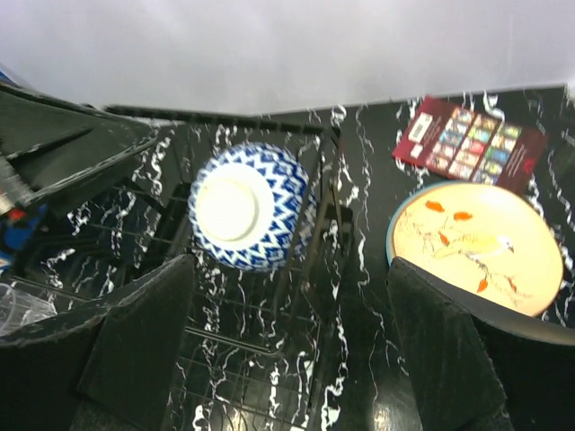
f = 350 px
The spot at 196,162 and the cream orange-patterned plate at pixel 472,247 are 48.0cm apart.
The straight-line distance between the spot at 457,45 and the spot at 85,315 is 60.6cm.
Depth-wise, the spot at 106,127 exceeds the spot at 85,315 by 12.3cm.
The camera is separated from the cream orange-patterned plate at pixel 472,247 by 47.2cm.
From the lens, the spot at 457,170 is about 53.9cm away.
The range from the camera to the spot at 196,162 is 65.4cm.
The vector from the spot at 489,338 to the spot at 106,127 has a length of 21.9cm.
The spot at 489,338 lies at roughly 7.2cm from the camera.
